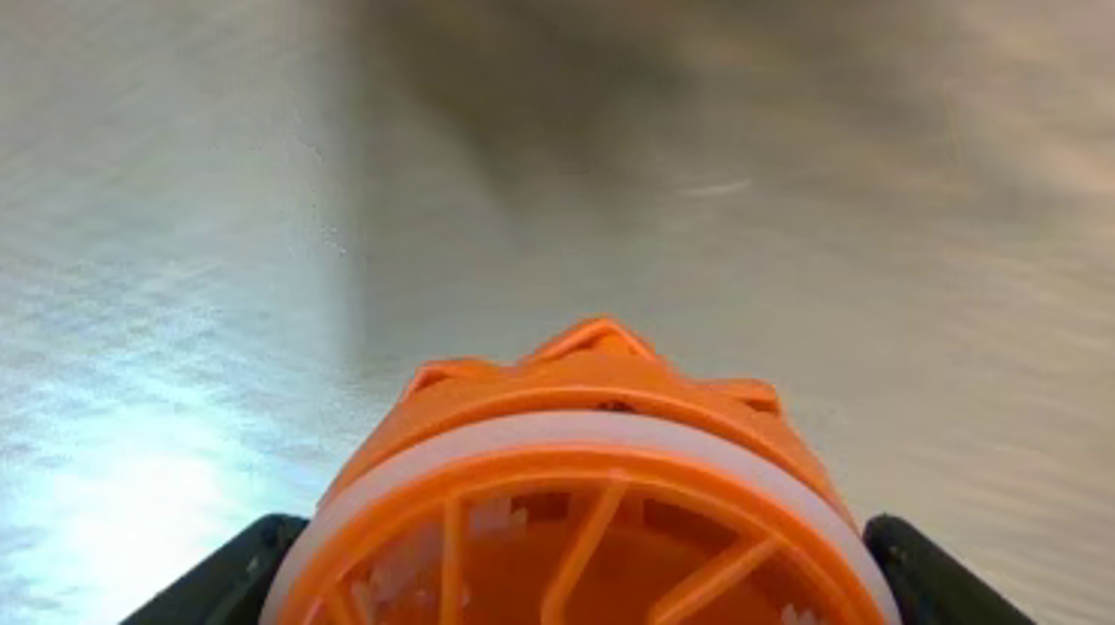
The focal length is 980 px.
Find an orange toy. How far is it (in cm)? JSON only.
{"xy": [581, 587], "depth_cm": 7.1}
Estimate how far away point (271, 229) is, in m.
0.16
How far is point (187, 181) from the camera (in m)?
0.15
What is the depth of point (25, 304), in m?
0.15
